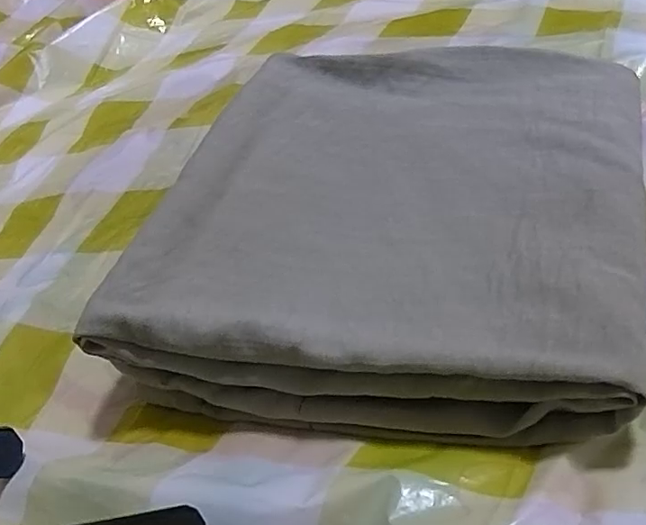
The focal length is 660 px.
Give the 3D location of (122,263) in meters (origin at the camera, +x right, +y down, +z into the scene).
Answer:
(-0.078, -0.002, 0.256)

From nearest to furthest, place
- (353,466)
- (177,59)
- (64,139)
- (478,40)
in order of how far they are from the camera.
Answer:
(353,466)
(478,40)
(64,139)
(177,59)

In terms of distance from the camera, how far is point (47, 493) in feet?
0.70

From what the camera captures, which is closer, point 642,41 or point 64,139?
point 642,41

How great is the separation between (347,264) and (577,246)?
0.262ft

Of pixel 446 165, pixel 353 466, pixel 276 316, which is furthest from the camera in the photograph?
pixel 446 165

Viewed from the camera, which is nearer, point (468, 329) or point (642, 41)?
point (468, 329)

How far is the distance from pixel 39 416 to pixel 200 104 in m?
0.26

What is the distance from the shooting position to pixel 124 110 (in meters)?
0.51

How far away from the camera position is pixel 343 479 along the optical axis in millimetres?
186

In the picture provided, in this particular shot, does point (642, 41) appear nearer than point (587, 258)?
No

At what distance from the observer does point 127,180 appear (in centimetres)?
41.7

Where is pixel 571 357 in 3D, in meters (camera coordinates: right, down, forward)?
(0.066, 0.025, 0.170)

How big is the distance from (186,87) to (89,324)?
1.007ft

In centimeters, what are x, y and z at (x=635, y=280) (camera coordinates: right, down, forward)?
(9.9, 0.3, 19.9)

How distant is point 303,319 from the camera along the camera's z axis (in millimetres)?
213

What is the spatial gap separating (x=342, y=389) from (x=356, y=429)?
0.055ft

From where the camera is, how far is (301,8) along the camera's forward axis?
593mm

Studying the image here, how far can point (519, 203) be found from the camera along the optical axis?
9.65 inches

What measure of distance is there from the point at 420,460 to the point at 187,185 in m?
0.16

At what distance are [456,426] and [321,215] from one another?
0.11 m

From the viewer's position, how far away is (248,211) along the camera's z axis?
0.893 feet

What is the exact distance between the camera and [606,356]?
16.8 centimetres
